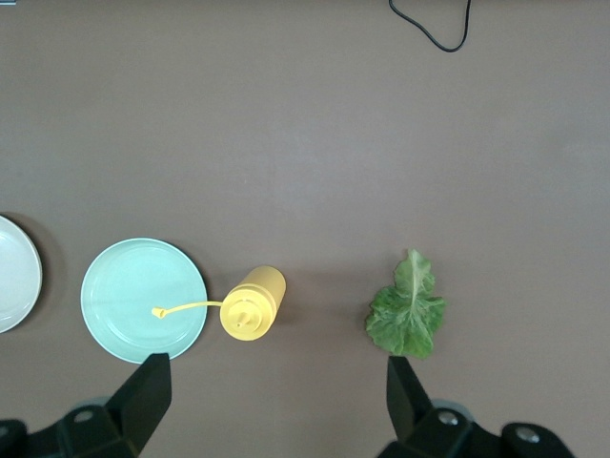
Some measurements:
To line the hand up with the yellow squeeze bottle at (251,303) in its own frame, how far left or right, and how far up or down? 5.0 cm left, then 5.1 cm down
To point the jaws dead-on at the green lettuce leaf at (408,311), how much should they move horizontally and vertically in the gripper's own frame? 16.9 cm right, then 11.0 cm down
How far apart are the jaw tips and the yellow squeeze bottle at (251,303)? 25.4 cm
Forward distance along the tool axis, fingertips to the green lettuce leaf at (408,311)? 38.9 cm
